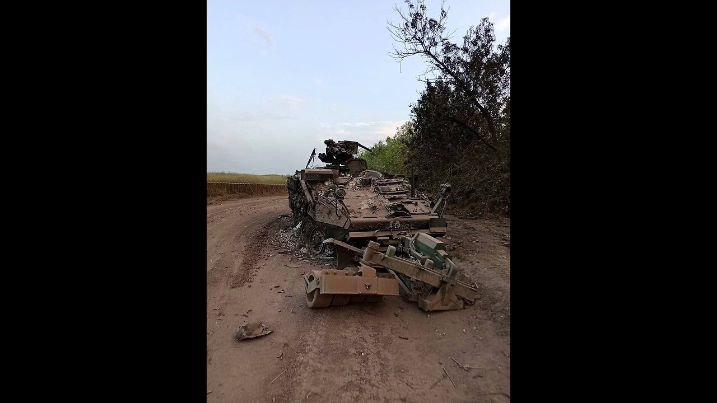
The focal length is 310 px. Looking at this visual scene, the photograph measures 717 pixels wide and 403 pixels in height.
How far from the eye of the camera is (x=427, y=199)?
7.21 metres

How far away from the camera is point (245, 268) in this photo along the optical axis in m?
6.79

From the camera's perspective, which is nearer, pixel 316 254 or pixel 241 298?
pixel 241 298

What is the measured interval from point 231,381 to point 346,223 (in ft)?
12.0

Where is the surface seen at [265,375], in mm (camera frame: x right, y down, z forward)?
(-920, 1716, 3049)

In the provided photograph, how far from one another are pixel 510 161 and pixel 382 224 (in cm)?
502

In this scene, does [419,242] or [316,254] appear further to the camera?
[316,254]

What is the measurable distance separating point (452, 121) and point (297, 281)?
16.3ft

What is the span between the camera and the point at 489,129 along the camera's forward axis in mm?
1538

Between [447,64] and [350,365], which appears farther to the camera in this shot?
[350,365]

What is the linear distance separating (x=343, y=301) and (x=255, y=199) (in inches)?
625

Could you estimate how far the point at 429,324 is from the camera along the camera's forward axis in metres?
4.09

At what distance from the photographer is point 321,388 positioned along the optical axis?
2779 millimetres

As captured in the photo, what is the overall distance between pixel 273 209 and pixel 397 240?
10340 mm

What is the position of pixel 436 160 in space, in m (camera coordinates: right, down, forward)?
(0.56, -0.30, 2.23)

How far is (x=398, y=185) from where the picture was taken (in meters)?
7.75

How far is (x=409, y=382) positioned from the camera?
2818 mm

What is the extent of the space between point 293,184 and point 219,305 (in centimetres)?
640

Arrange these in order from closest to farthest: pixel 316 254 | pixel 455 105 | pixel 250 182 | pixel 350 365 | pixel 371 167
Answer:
pixel 455 105, pixel 350 365, pixel 316 254, pixel 371 167, pixel 250 182

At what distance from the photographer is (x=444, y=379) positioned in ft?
8.66

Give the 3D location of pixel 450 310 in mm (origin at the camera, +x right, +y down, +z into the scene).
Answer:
(1269, 1500, 4254)

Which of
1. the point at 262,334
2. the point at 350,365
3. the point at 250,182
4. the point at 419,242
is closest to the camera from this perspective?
the point at 350,365

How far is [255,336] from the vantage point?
3855 millimetres
